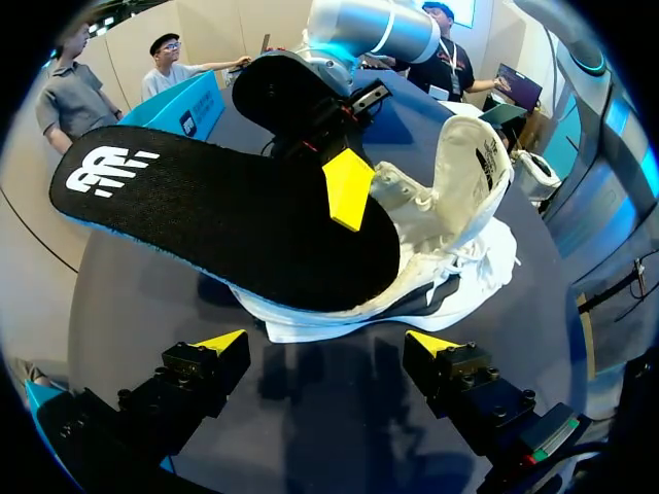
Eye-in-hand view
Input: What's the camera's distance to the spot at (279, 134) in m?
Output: It's about 0.166 metres away.
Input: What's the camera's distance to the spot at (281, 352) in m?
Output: It's about 0.187 metres away.
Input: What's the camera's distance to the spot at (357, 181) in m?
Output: It's about 0.112 metres away.
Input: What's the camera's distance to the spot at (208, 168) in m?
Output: It's about 0.077 metres away.
